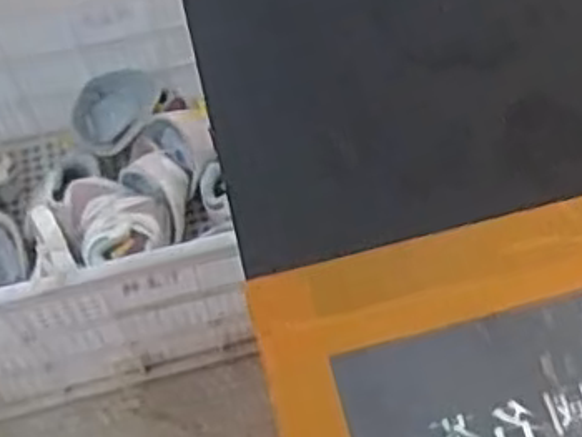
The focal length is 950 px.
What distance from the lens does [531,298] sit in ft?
1.299

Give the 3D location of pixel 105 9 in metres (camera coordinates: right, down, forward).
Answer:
(-0.224, -0.254, 1.148)

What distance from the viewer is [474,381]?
1.237ft

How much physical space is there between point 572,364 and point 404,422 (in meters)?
0.071

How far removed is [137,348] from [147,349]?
14 millimetres

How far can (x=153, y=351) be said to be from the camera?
44.77 inches

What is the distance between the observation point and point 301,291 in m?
0.402

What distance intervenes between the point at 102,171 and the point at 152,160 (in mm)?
71

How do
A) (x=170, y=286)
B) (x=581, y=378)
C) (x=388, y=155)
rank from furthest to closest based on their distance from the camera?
(x=170, y=286), (x=388, y=155), (x=581, y=378)

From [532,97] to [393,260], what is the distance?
112 millimetres

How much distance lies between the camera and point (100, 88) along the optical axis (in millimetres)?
1272

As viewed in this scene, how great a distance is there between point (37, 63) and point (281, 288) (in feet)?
3.049

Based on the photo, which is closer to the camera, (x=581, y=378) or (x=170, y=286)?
(x=581, y=378)

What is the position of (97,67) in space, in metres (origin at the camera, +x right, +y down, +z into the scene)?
(-0.255, -0.200, 1.258)

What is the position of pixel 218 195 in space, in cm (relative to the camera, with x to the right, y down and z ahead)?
(-9.1, -3.1, 122.6)

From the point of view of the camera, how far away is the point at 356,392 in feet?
1.245

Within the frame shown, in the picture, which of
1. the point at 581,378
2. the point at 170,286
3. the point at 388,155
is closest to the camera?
the point at 581,378

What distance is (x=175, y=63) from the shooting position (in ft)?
4.162

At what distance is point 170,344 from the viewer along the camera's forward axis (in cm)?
112.9

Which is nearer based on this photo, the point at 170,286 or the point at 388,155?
the point at 388,155

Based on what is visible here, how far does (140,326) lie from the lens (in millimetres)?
1070

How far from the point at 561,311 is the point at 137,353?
800 mm
